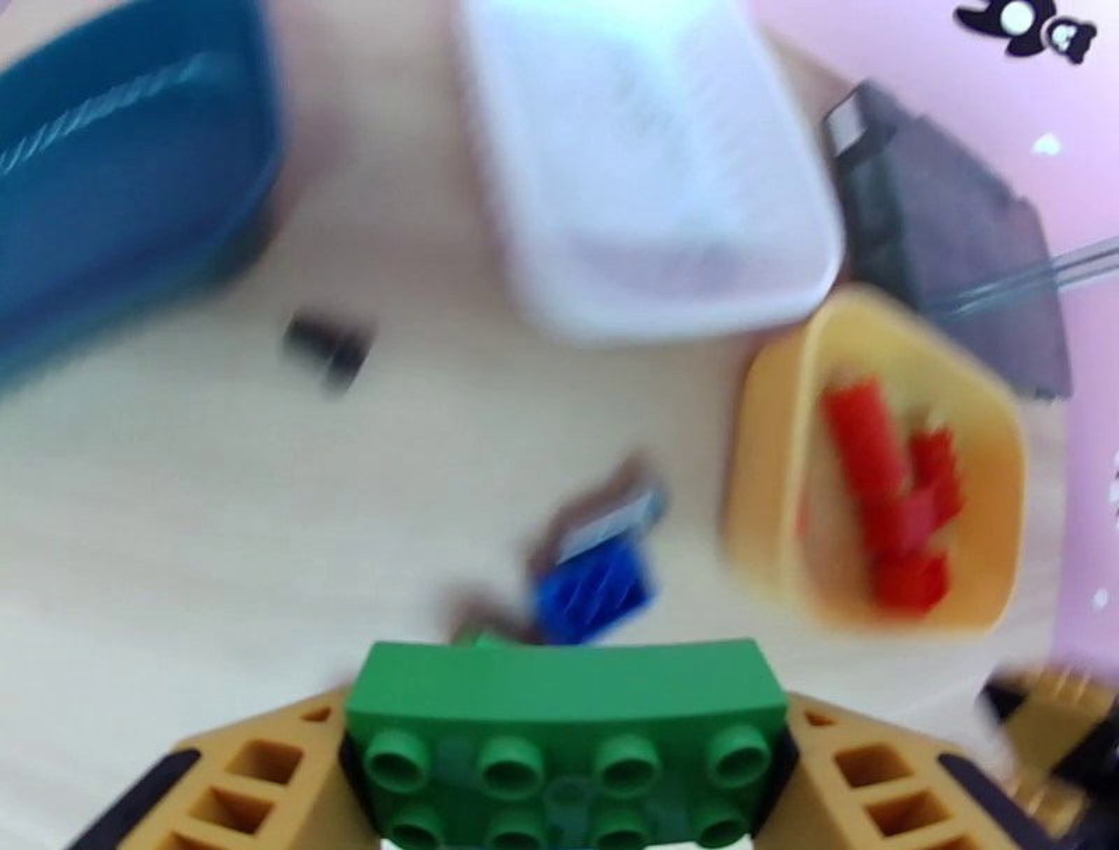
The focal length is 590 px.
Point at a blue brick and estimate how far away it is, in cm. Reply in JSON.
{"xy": [596, 589], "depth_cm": 23.9}
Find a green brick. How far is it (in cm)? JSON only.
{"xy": [502, 748], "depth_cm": 6.2}
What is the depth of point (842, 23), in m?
0.325
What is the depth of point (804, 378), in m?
0.233
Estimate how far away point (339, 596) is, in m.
0.222
